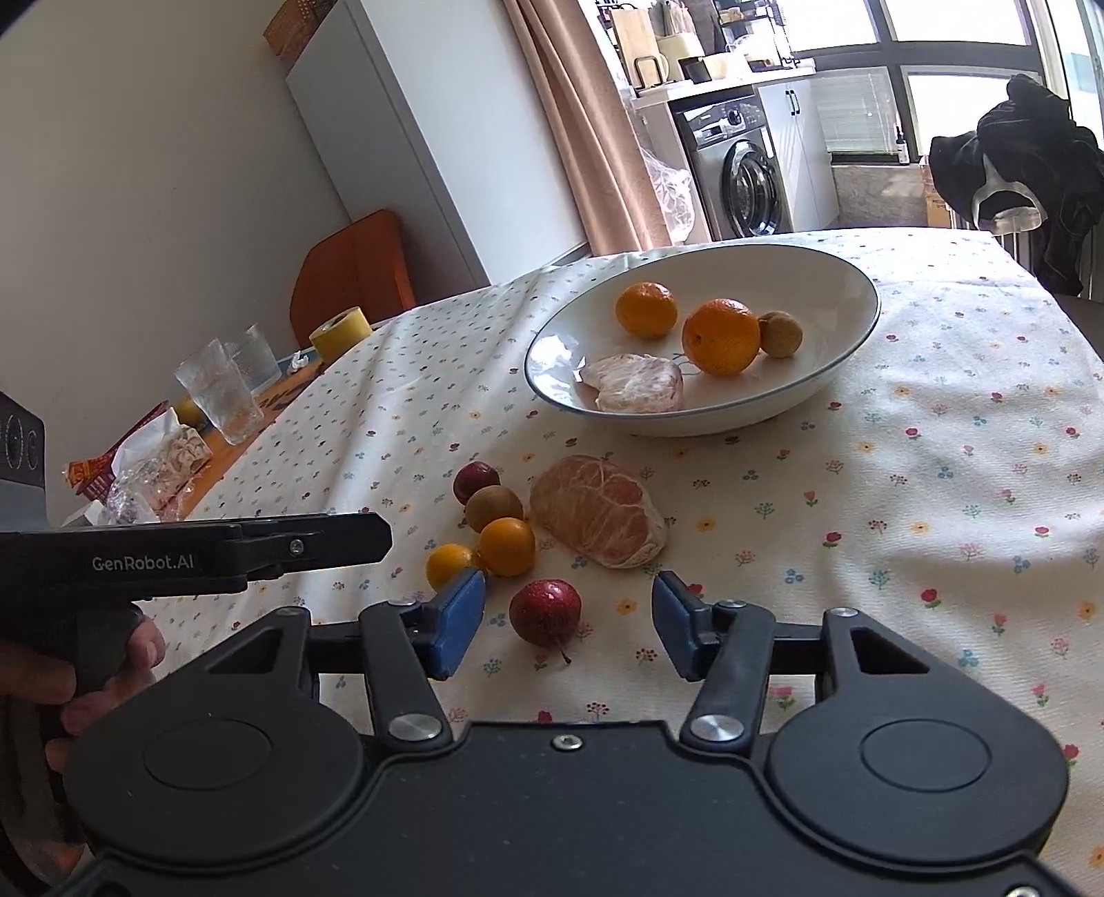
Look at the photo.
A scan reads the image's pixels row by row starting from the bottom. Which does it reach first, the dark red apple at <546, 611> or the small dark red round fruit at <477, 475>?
the dark red apple
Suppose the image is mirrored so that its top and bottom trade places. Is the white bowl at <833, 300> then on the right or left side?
right
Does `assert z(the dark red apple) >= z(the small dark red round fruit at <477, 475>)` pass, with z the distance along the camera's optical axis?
no
